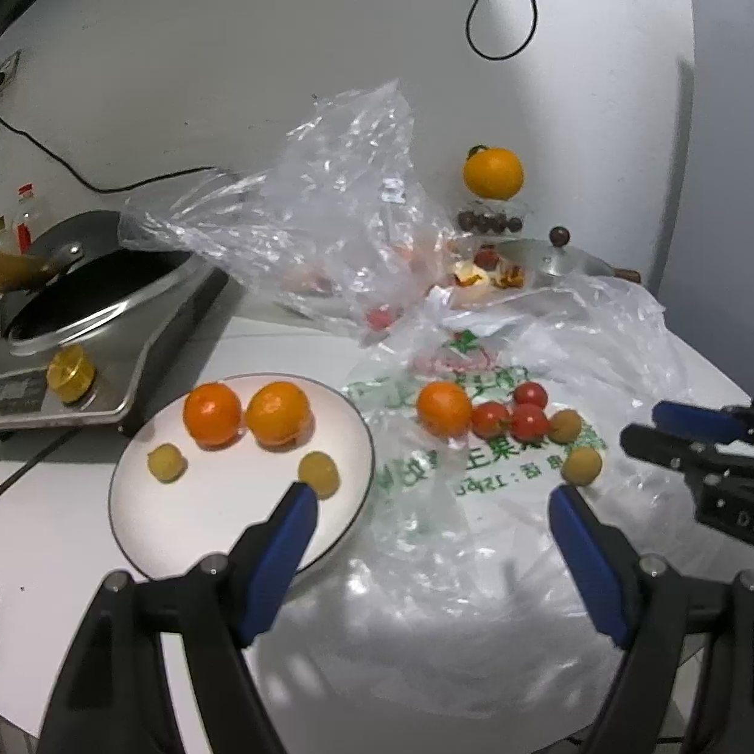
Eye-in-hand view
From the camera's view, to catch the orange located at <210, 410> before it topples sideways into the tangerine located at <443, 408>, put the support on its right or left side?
right
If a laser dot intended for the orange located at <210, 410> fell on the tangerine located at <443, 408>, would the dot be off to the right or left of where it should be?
right
